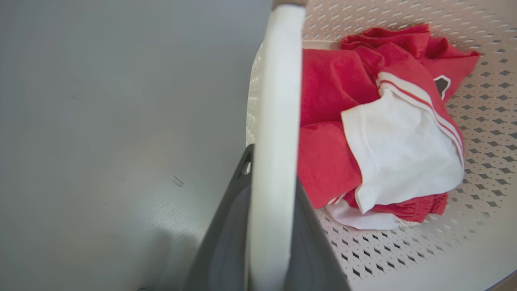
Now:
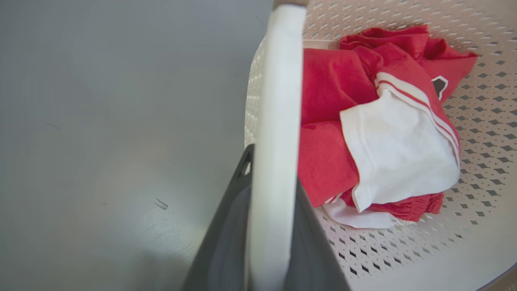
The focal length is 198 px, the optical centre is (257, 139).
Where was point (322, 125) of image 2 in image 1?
[323, 125]
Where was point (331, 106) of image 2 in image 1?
[332, 106]
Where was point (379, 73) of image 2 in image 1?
[380, 73]
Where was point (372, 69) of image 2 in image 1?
[373, 69]
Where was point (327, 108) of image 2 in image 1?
[329, 108]
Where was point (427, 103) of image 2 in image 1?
[430, 103]
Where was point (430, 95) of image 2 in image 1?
[433, 95]
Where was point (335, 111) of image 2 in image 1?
[336, 111]
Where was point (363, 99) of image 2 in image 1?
[364, 99]
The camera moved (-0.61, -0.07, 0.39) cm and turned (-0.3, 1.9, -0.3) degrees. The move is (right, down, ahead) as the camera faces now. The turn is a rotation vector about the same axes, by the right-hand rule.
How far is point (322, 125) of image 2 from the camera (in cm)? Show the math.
In image 1: (323, 125)
Lens distortion: small
Without the rotation = (323, 125) rotated by (0.3, -1.9, 0.3) degrees = (316, 124)
Shift in x = 316 - 322 = -6 px, too small to triangulate
Depth by eye ≈ 15.7 cm
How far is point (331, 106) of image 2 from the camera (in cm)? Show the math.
In image 1: (332, 106)
Lens distortion: small
Without the rotation = (332, 106) rotated by (0.3, -1.9, 0.3) degrees = (325, 106)
Shift in x = 325 - 331 = -6 px, too small to triangulate
Depth by eye ≈ 16.2 cm
